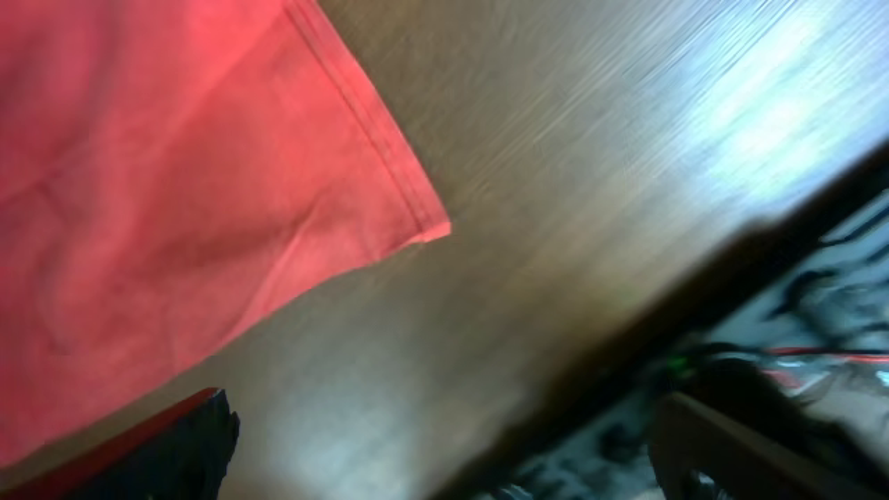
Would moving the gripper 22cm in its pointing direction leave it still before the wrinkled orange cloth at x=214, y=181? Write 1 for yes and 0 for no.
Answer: 0
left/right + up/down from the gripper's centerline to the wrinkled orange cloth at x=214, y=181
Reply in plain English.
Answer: Shift it 11cm left and 1cm up.
